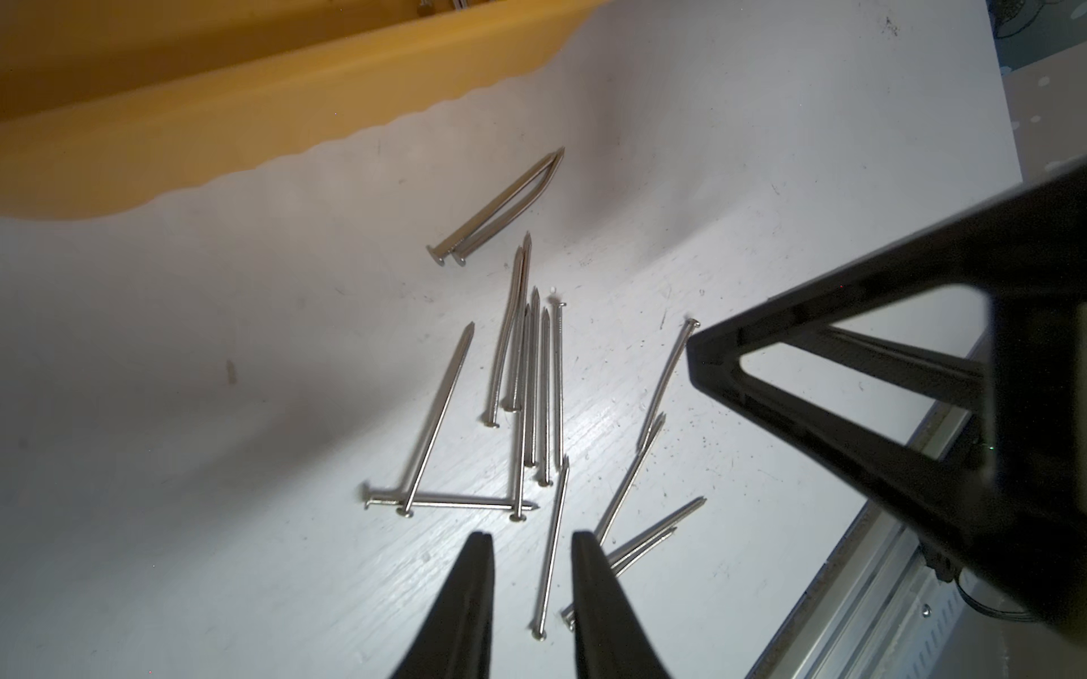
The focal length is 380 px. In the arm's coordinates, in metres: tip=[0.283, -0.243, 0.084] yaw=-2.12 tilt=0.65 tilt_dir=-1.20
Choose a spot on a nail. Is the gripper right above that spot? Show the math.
Nail: pixel (439, 408)
Spot straight below the gripper: (465, 466)
Offset right in the image ≈ -0.011 m
Offset up in the image ≈ 0.022 m
Image right, in the arm's axes = (cos(yaw), sin(yaw)) = (cos(-2.12), sin(-2.12)) = (-0.522, -0.853)
Image up, in the arm's axes = (-sin(yaw), cos(yaw)) = (0.853, -0.522)
Move = offset right × image right + offset up × image up = -0.011 × (-0.522, -0.853) + 0.022 × (0.853, -0.522) = (0.025, -0.002) m
New position = tip + move = (0.283, -0.243) + (0.025, -0.002) = (0.308, -0.245) m
Length of the move = √(0.025² + (-0.002)²) = 0.025 m
Lined up (within 0.02 m)? 0.025 ≥ 0.02, so no
